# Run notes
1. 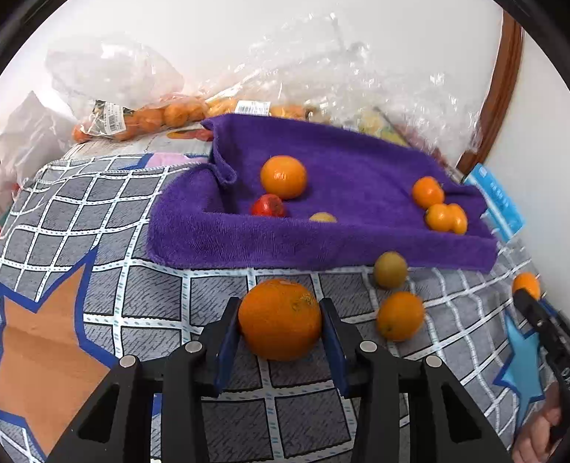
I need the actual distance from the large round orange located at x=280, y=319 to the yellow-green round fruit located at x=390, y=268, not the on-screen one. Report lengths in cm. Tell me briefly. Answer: Roughly 9.3 cm.
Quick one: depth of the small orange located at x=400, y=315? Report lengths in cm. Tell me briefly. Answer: The depth is 11.6 cm.
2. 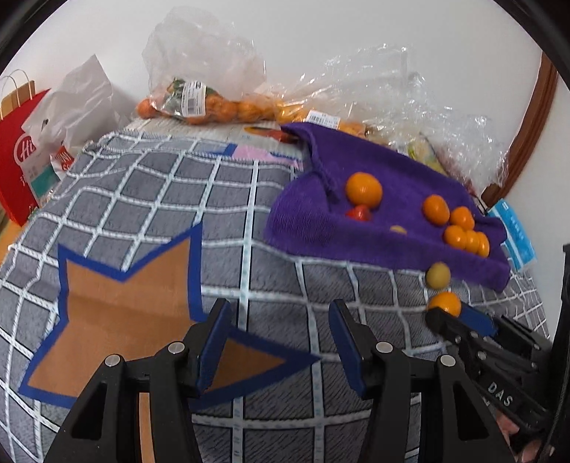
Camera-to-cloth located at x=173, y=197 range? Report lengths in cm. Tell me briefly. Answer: 18.4 cm or so.
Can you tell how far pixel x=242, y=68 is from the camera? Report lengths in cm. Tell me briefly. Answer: 22.9 cm.
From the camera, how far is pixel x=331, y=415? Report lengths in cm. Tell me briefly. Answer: That's 9.1 cm.
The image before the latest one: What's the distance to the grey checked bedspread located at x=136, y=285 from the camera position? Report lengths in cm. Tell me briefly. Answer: That's 11.1 cm.
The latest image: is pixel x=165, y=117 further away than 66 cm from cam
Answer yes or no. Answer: no
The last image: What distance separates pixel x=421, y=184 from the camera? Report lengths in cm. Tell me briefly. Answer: I'd say 33.4 cm.
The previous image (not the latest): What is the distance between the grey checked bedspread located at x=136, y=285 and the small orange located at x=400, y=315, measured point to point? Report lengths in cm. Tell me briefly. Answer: It's about 15.8 cm.
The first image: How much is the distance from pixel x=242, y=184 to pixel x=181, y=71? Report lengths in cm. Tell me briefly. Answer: The distance is about 31.2 cm.
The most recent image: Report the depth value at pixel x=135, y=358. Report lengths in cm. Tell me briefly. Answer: The depth is 9.0 cm.
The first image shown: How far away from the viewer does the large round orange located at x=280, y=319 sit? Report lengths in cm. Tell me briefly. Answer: Close to 9.0 cm.
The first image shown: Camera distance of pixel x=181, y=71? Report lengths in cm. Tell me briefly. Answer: Its depth is about 30.9 cm.
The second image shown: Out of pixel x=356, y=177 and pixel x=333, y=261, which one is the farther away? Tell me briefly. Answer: Pixel x=356, y=177 is further.
